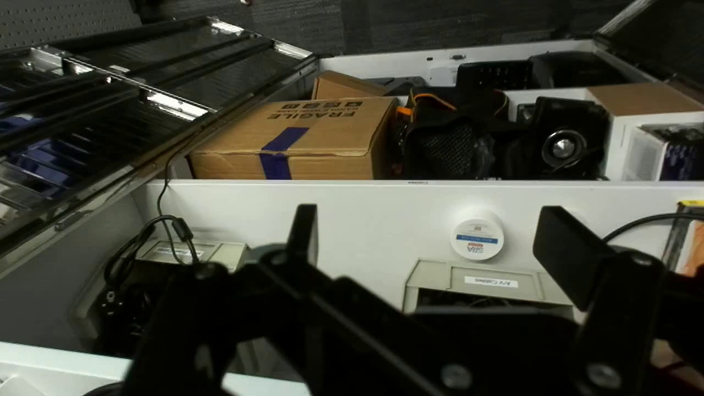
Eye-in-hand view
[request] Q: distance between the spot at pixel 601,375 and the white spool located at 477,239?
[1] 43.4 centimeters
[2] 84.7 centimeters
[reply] 1
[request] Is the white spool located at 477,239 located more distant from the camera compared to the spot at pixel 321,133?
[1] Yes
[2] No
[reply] 2
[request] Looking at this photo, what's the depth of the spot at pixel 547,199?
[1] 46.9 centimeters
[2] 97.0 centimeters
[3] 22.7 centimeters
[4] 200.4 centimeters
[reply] 1
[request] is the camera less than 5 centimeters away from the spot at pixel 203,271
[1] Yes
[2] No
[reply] 2
